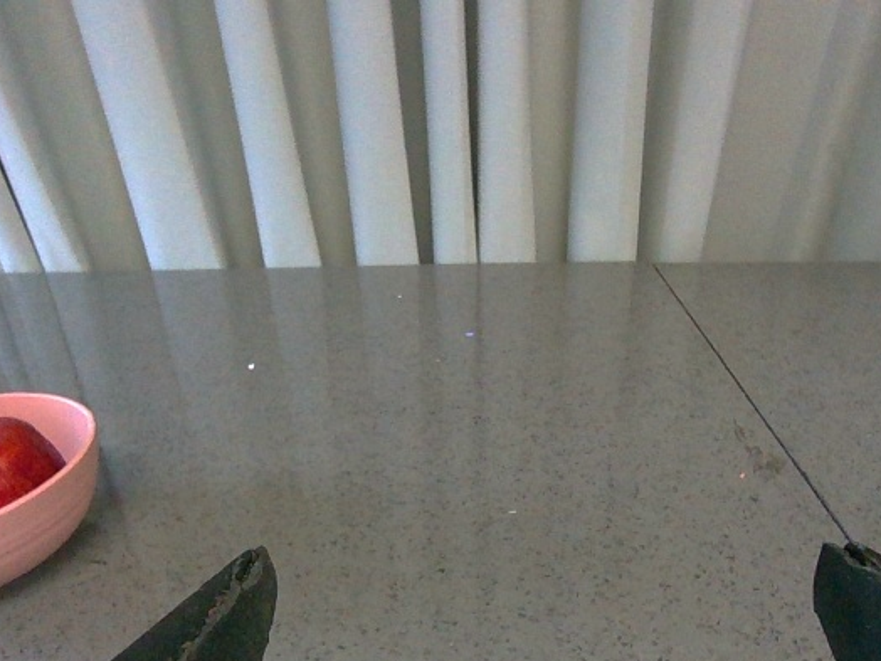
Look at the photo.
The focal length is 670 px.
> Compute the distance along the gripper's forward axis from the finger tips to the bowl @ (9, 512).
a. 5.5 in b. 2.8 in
a.
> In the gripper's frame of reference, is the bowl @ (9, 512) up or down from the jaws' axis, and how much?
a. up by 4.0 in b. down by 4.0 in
b.
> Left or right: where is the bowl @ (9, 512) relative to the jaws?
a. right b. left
b.
